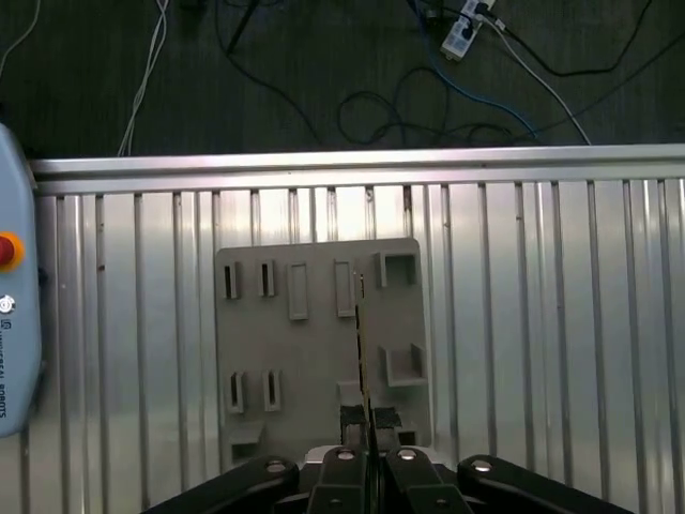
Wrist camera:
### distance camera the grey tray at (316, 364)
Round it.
43 cm.

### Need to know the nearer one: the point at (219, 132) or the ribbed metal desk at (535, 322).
The ribbed metal desk at (535, 322).

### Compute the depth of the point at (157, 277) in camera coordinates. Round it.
43 cm.

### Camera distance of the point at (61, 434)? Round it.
42 cm.

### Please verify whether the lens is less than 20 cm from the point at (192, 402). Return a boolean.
False

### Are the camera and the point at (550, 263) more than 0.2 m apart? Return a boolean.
True

